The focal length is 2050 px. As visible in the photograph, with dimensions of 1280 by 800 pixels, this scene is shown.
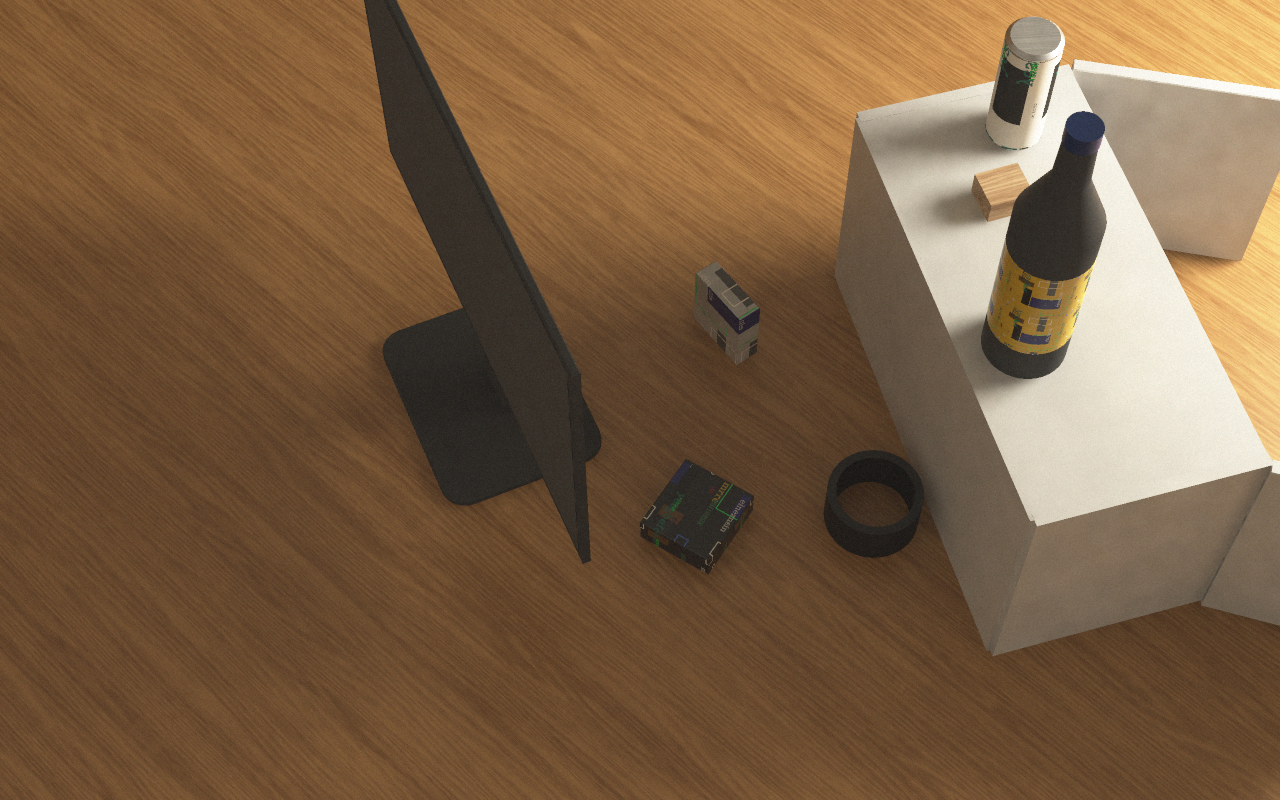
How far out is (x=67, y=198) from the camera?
2.231m

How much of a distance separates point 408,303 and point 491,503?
25.8 centimetres

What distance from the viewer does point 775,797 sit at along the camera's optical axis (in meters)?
1.871

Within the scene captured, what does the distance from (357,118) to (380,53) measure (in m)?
0.340

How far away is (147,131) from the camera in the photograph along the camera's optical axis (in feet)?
7.477

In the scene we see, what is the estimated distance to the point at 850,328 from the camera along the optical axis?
2138 millimetres

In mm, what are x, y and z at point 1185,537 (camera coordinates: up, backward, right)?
(-123, -1831, 487)

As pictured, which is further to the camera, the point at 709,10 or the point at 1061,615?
the point at 709,10

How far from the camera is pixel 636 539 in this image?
2.010m

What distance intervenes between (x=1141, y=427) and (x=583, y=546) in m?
0.503

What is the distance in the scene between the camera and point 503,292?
5.798ft

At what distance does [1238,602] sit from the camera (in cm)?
194.2

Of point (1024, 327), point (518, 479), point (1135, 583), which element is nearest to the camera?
point (1024, 327)

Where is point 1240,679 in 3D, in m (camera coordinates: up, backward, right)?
(-0.263, -1.929, 0.565)

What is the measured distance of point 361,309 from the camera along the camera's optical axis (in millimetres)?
2153

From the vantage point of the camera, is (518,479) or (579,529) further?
(518,479)

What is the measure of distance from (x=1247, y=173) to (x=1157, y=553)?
17.60 inches
